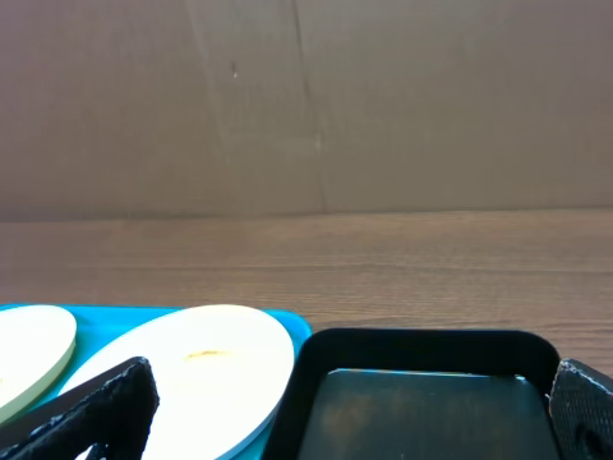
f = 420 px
[INFO] tool tip to the teal tray located at x=104, y=321 (metres): 0.443
[INFO] the white plate located at x=217, y=346 horizontal side vs hand: left
